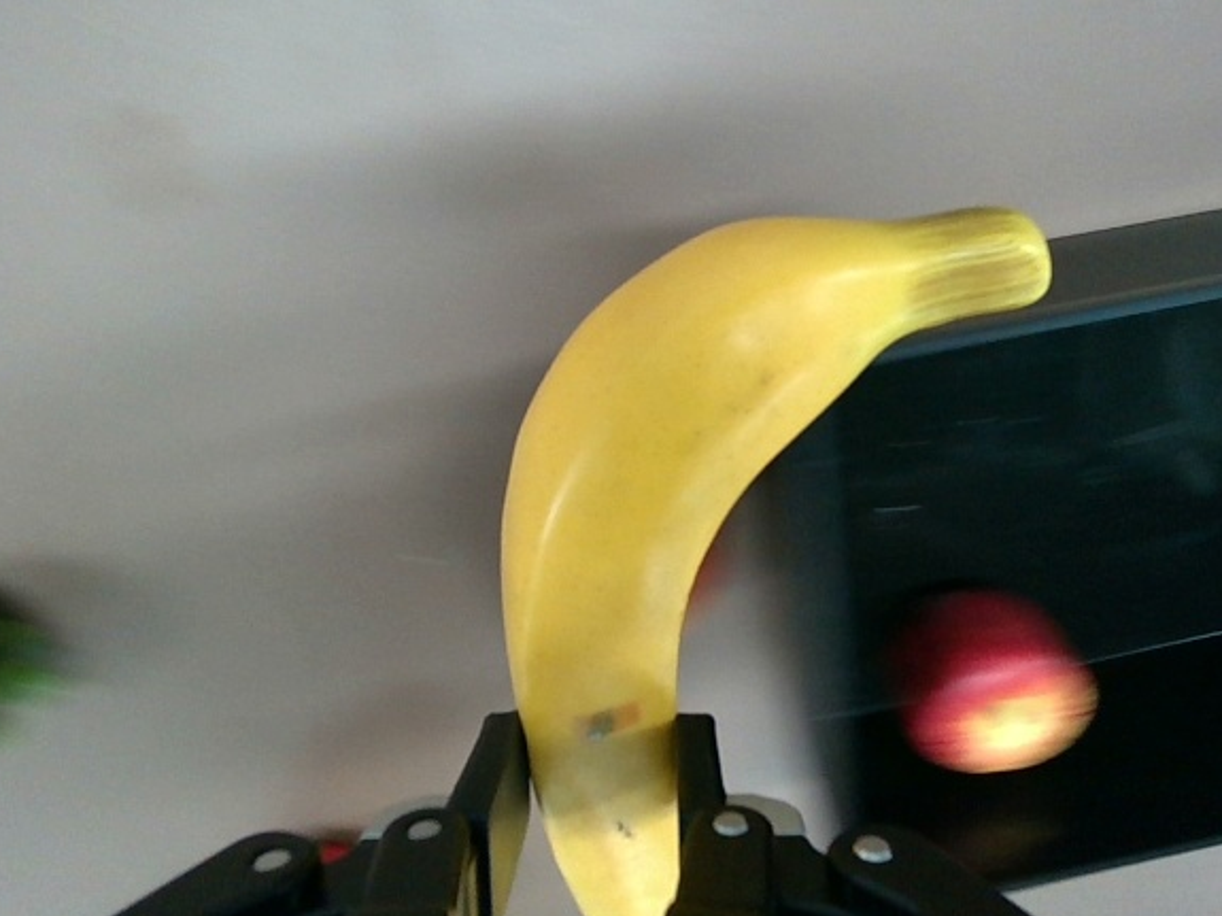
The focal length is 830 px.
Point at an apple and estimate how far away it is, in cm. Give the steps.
Position in the image: (997, 693)
Edge pixels: (969, 588), (1015, 767)
Span in the image = sqrt((1015 - 969)^2 + (767 - 588)^2) = 185 px
True span: about 7.9 cm
Distance from the camera = focal length * true span / span in the image = 830 * 7.9 / 185 = 35.4 cm
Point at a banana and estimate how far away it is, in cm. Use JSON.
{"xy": [715, 355], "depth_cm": 13.0}
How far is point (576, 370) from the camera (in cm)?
13.6
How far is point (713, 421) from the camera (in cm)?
13.2
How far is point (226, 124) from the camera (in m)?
0.26
